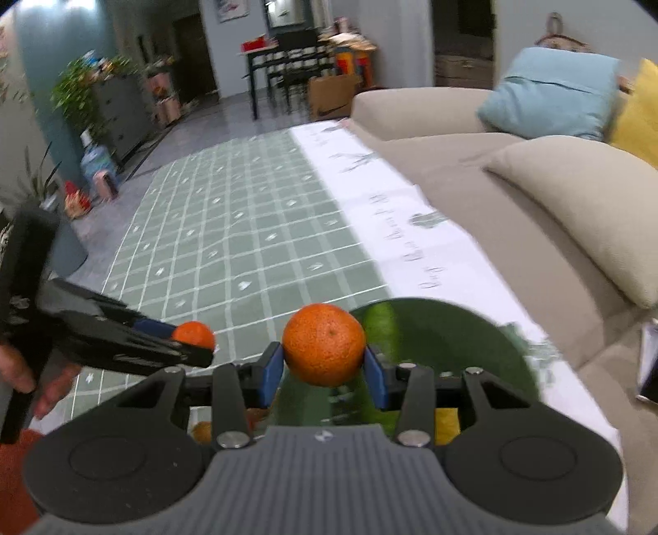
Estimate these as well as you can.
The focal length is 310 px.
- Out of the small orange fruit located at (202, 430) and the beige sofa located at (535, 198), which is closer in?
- The closer one is the small orange fruit.
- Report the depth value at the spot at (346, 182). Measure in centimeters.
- 59.3 cm from the camera.
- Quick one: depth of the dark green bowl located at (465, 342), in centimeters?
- Somewhere near 24.5 cm.
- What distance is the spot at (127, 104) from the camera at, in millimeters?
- 2464 mm from the camera.
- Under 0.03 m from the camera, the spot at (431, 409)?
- nope
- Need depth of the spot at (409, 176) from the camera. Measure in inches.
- Somewhere near 23.2 in.
